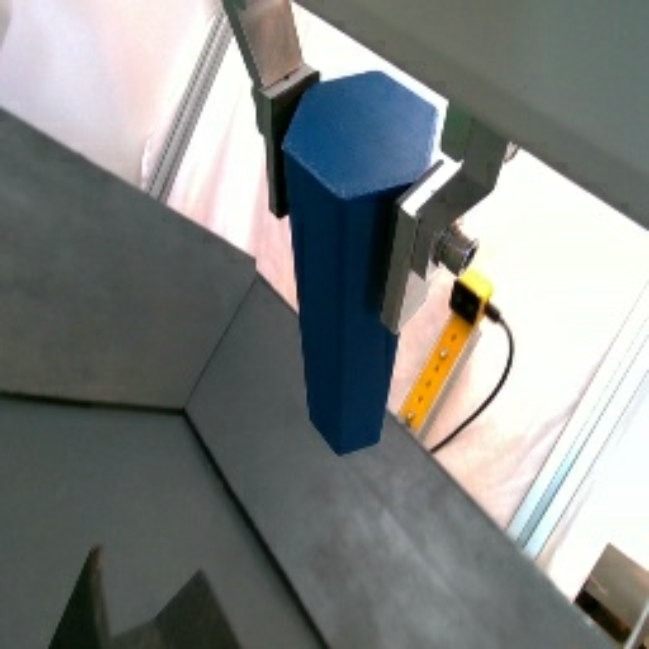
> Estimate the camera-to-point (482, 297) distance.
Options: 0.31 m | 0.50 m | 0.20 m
0.50 m
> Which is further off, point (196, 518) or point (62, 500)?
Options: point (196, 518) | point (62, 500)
point (196, 518)
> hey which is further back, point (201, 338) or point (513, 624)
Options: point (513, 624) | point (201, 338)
point (201, 338)
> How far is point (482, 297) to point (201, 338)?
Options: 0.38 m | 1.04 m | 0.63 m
0.38 m
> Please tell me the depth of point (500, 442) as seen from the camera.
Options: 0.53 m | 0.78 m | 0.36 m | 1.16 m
0.53 m
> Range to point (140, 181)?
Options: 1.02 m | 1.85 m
1.02 m
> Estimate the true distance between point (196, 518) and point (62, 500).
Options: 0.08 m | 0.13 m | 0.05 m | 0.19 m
0.13 m
